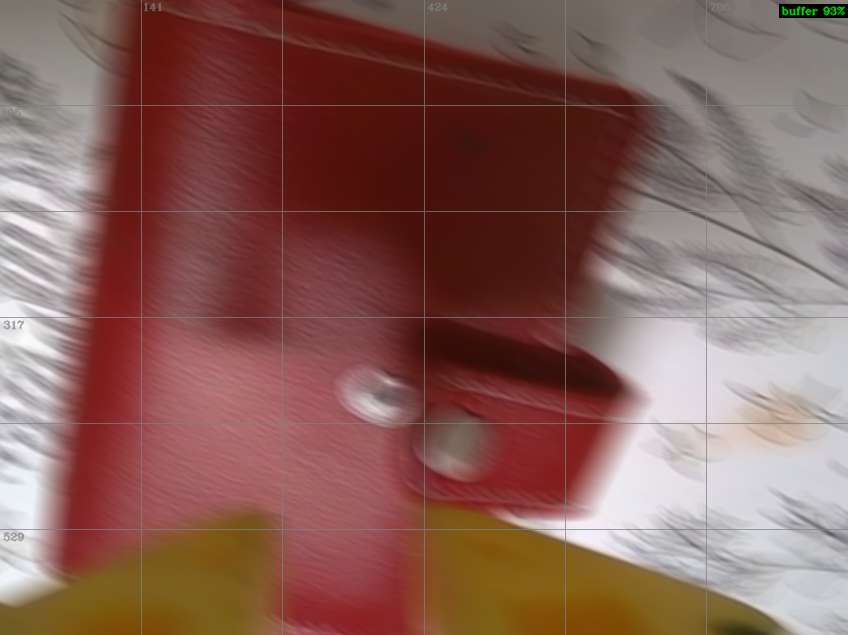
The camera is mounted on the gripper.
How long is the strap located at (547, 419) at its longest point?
I'd put the strap located at (547, 419) at 3.3 centimetres.

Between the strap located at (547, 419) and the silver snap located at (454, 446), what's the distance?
Estimated: 1.5 centimetres.

